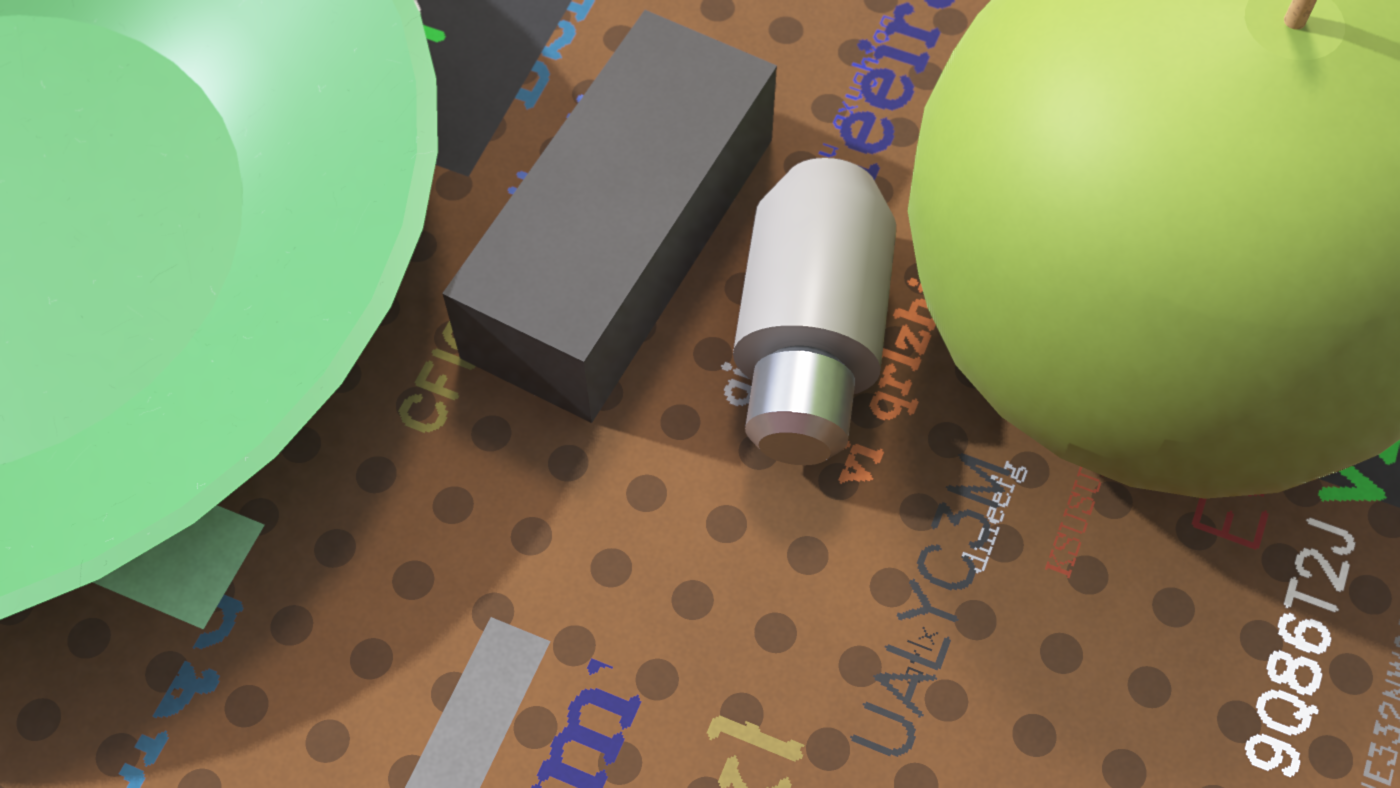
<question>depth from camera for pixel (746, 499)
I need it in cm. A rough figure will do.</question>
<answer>About 24 cm</answer>
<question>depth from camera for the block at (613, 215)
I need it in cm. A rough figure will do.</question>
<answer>About 24 cm</answer>
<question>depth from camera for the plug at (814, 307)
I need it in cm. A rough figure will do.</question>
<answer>About 23 cm</answer>
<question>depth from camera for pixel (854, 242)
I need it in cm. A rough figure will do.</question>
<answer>About 24 cm</answer>
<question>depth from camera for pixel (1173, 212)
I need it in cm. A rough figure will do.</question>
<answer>About 19 cm</answer>
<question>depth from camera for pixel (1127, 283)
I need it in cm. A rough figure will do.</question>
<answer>About 19 cm</answer>
